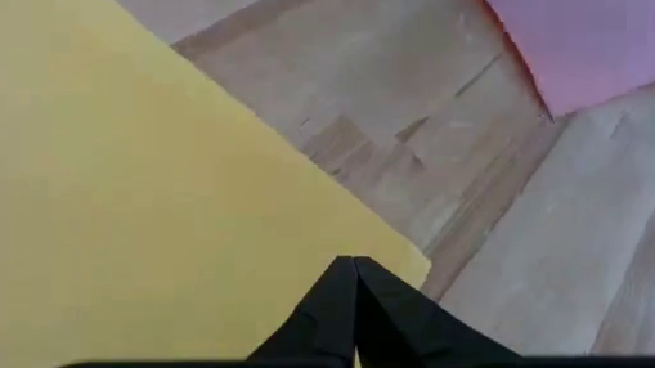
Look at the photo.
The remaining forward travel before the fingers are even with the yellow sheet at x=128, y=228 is 3.1cm.
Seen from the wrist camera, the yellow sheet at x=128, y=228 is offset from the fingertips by 7.5cm to the left.
